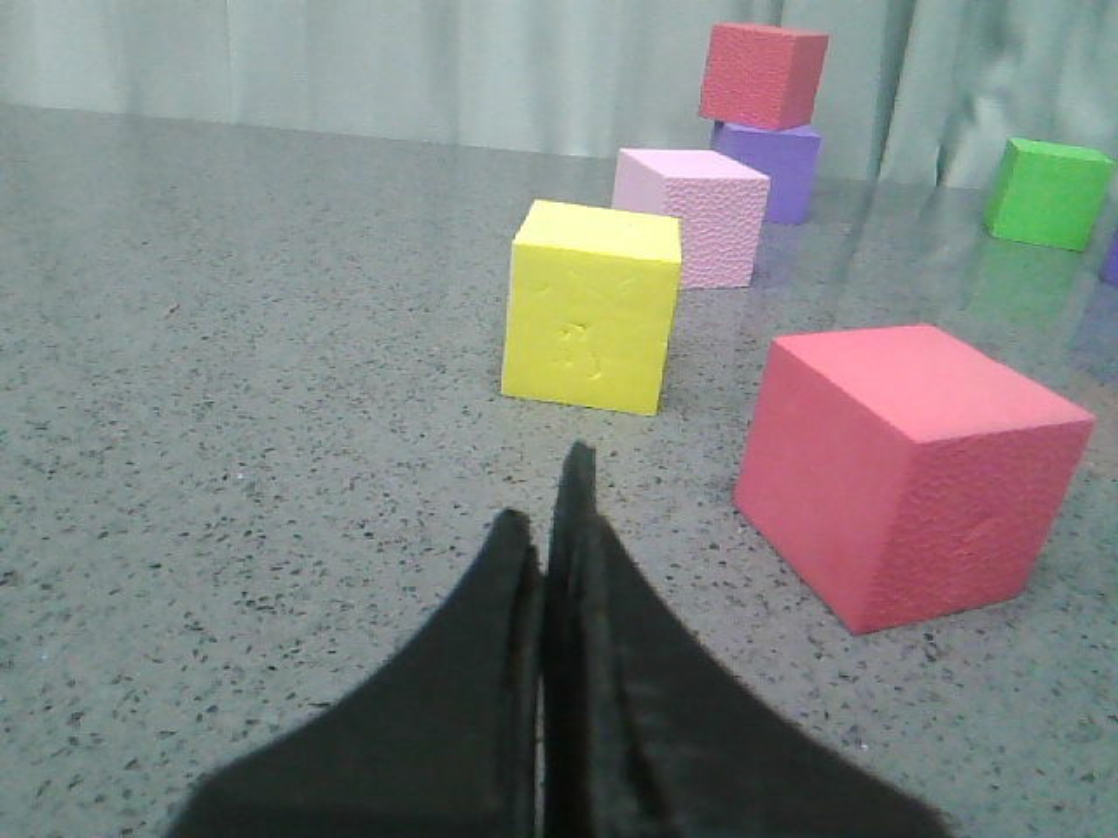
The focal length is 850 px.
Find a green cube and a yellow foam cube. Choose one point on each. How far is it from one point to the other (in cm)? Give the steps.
Green cube: pixel (1050, 187), depth ≈ 59.2 cm
Yellow foam cube: pixel (596, 271), depth ≈ 30.2 cm
Difference in the image plane ≈ 33.6 cm
Depth difference = 59.2 − 30.2 = 29.0 cm
Total distance = √(difference in the image plane² + depth difference²) = √(33.6² + 29.0²) = 44.4 cm
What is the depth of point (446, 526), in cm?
25.2
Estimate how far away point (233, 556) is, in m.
0.231
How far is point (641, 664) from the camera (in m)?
0.080
